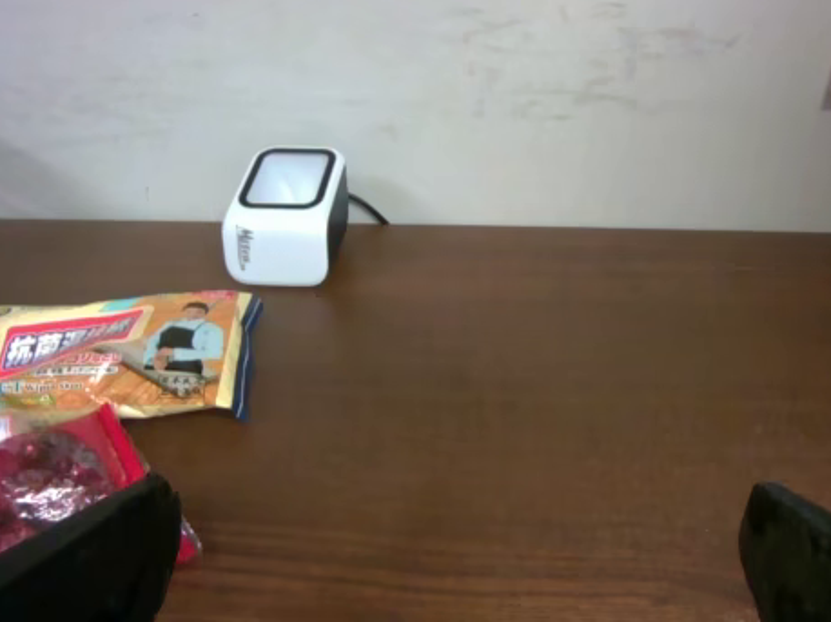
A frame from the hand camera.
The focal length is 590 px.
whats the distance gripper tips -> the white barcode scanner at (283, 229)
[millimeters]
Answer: 426
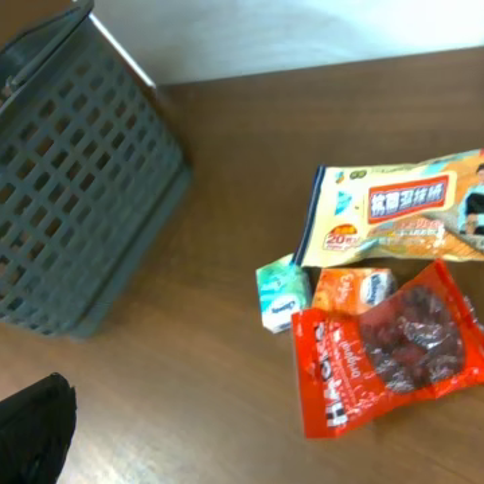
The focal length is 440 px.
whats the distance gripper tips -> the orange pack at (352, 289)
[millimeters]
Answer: 326
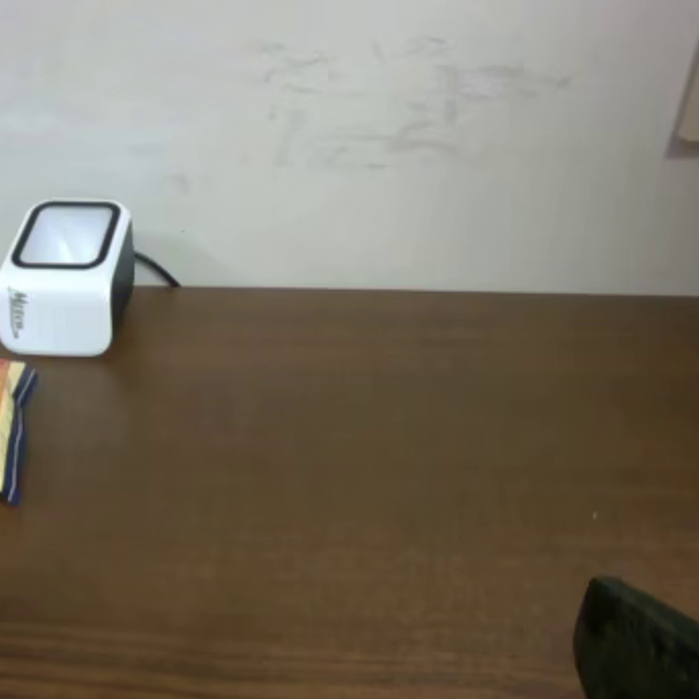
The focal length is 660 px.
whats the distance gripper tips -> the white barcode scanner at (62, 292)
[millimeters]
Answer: 425
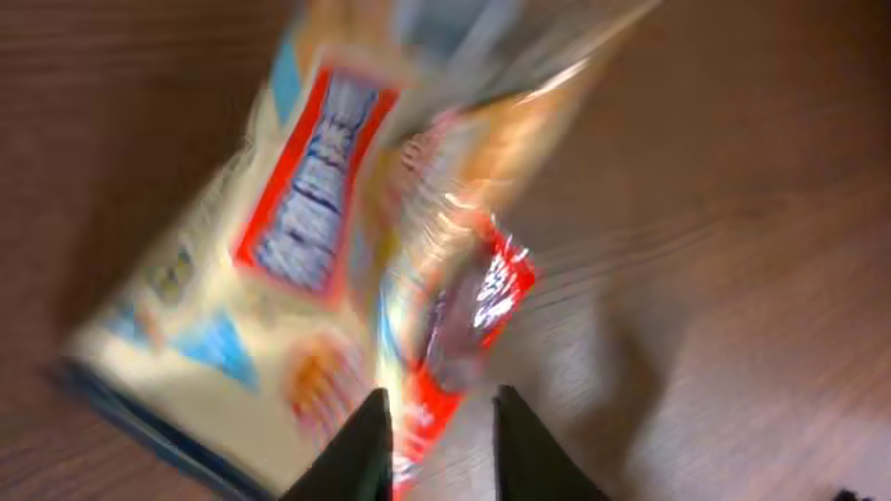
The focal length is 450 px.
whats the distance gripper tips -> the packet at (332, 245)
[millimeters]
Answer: 135
